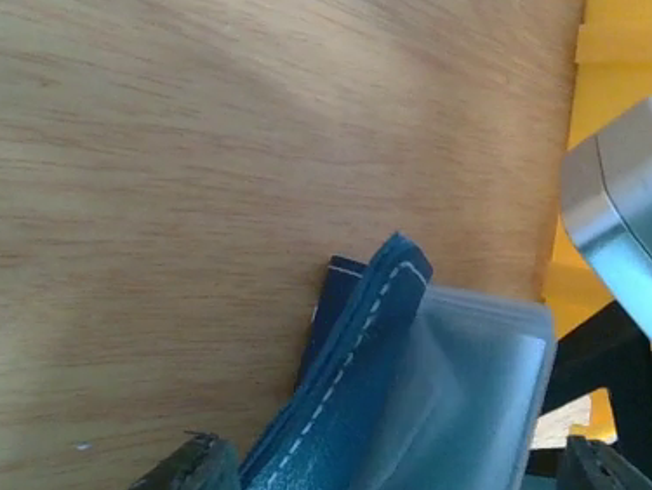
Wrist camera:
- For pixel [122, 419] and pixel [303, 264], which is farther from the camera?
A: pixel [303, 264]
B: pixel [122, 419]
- A
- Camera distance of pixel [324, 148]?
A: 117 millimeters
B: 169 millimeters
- B
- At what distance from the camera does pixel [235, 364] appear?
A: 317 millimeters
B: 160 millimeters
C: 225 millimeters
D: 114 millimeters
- B
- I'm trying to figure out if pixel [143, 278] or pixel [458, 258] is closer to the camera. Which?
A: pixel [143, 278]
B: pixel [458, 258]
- A
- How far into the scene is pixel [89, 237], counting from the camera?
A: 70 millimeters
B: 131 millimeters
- B
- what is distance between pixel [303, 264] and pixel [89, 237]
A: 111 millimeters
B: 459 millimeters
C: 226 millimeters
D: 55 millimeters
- D
